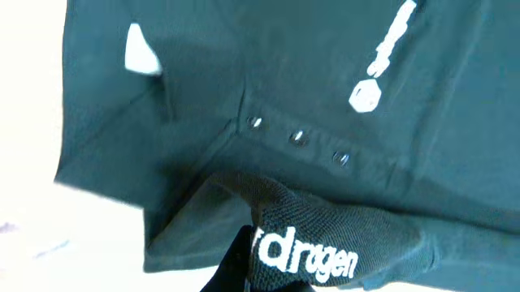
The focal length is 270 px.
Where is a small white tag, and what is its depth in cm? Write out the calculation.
Position in the image: (366, 96)
Endpoints: (358, 112), (373, 79)
Apparent size = √((373 − 358)² + (112 − 79)²) = 36 px
Physical size ≈ 3.0 cm
Depth = focal length × physical size ÷ apparent size = 270 × 3.0 ÷ 36 = 22.5 cm
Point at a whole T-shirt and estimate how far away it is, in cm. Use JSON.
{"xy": [342, 97], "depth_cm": 21.5}
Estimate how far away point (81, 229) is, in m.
0.19
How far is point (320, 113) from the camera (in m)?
0.21
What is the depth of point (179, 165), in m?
0.19
